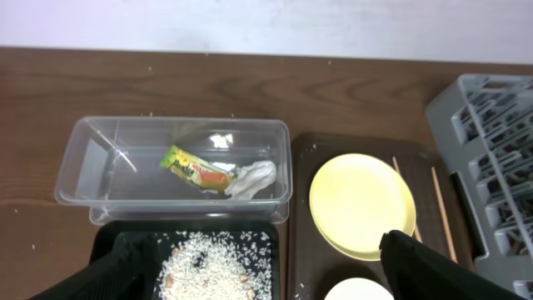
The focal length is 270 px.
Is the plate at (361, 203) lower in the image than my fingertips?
No.
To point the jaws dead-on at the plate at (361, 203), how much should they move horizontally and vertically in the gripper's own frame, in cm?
Aligning the claw with the plate at (361, 203) in gripper coordinates takes 16.5 cm to the right and 22.3 cm down.
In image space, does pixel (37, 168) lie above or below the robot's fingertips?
Pixel (37, 168) appears above the robot's fingertips in the photo.
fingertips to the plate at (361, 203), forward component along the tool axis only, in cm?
For the fingertips to be even with the plate at (361, 203), the arm must advance 31.8 cm.
